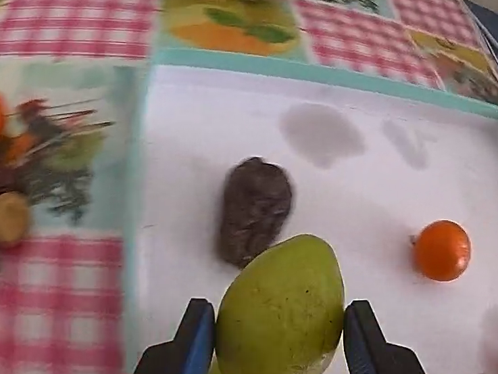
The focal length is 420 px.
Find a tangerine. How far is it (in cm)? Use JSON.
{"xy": [441, 247], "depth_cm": 22.6}
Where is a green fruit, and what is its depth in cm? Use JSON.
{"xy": [280, 314], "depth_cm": 10.9}
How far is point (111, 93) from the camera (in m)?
0.246
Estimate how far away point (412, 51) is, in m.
0.369
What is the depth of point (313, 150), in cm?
26.4
